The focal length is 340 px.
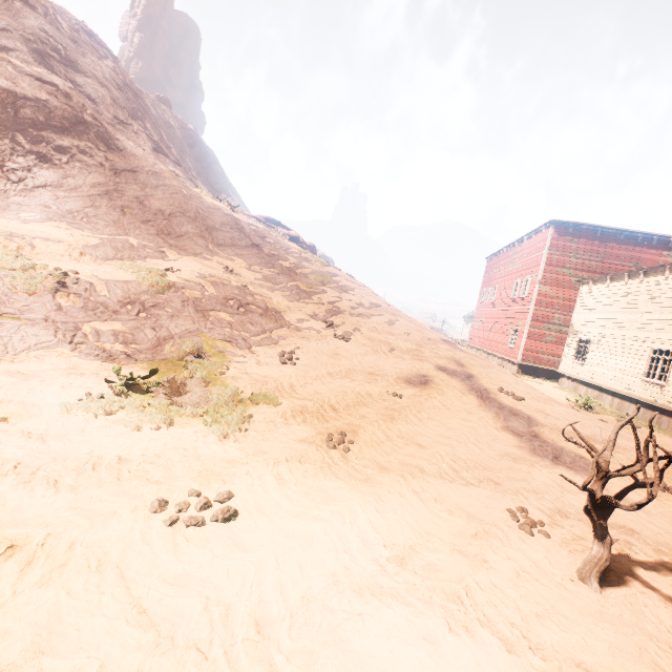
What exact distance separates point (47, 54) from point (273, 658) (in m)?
35.3

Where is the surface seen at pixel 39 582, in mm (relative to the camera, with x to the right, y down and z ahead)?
(-2193, 1821, 2484)

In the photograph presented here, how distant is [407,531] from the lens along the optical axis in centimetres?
392

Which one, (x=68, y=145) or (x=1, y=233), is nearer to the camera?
(x=1, y=233)

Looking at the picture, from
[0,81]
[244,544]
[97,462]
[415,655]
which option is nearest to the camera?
[415,655]

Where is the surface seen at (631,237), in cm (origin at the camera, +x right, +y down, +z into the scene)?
(2015, -669, 2291)

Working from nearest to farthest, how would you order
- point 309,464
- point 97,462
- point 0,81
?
1. point 97,462
2. point 309,464
3. point 0,81

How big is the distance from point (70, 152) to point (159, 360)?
1268 centimetres

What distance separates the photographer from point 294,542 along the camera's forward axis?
3408 mm

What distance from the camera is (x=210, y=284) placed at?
441 inches

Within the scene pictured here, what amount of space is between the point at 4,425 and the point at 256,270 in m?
11.3

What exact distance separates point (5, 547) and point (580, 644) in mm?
4837

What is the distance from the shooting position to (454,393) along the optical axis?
9734mm

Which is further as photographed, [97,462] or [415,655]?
[97,462]

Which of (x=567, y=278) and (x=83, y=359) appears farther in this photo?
(x=567, y=278)

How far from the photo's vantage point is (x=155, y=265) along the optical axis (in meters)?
11.8

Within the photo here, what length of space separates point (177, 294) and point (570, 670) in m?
10.6

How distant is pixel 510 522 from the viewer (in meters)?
4.56

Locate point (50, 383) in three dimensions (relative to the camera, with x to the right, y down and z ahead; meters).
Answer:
(-5.08, 0.85, 5.99)

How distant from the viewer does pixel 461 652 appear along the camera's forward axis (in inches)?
102

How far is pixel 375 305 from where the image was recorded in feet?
52.8

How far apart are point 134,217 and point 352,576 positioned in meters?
15.1

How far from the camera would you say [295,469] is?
483 cm
